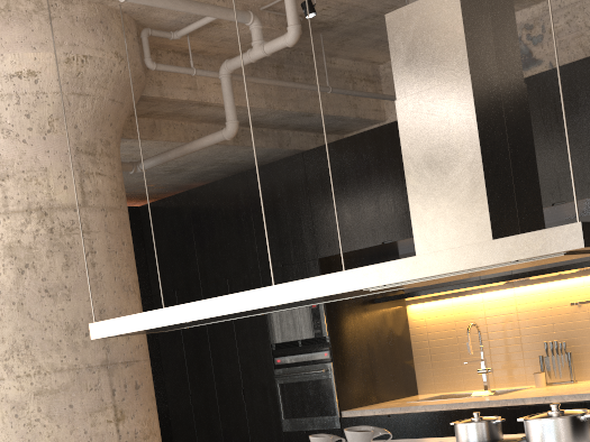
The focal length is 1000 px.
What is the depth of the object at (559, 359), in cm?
751.6
